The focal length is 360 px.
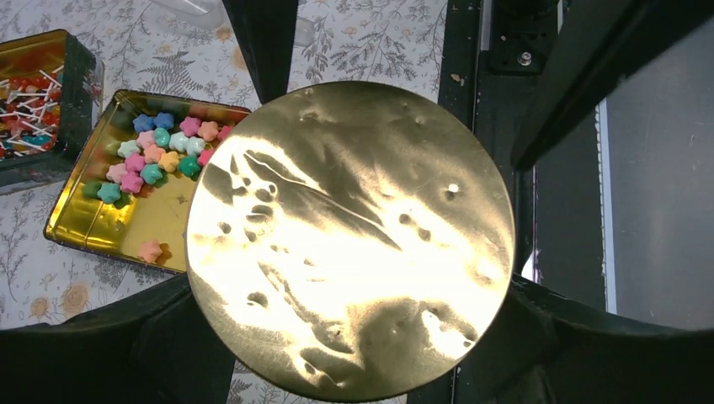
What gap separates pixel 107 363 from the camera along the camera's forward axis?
6.1 centimetres

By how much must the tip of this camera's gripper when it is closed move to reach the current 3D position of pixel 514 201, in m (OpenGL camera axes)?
(0.153, 0.023, -0.200)

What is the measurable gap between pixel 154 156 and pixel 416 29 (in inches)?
13.18

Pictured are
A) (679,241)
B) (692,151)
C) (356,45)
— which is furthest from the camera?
(356,45)

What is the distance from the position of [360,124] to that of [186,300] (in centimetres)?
6.3

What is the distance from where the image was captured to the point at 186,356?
0.088m

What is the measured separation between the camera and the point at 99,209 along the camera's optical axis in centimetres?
39.0

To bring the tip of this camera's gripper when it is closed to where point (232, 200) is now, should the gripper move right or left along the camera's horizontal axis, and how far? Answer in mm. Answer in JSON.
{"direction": "left", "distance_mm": 29}

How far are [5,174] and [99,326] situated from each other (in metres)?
0.473

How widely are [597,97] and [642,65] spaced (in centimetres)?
1.1

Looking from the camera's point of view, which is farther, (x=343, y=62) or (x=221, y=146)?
(x=343, y=62)

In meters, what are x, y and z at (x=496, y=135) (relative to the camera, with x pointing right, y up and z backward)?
(0.143, 0.073, -0.375)

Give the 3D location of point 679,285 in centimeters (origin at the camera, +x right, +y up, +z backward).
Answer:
(27.6, -6.9, -30.8)

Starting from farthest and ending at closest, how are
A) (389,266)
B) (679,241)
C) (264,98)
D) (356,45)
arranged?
1. (356,45)
2. (679,241)
3. (264,98)
4. (389,266)

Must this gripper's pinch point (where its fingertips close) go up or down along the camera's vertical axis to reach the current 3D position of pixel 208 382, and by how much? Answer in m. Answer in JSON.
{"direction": "down", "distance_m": 0.031}

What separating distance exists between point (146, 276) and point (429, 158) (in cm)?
37.4

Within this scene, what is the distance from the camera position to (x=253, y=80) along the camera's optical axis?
0.391ft

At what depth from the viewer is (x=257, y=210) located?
3.53 inches

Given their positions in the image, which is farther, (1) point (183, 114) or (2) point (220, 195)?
(1) point (183, 114)

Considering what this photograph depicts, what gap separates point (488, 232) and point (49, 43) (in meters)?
0.574

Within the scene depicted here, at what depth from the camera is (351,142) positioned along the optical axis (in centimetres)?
9.5

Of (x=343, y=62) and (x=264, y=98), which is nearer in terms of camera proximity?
(x=264, y=98)

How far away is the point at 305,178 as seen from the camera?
9.2cm

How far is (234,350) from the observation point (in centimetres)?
8.0

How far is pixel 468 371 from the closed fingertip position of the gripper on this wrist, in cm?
22.4

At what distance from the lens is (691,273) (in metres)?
0.310

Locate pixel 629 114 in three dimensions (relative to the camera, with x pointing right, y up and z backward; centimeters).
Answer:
(27.4, 9.2, -36.3)
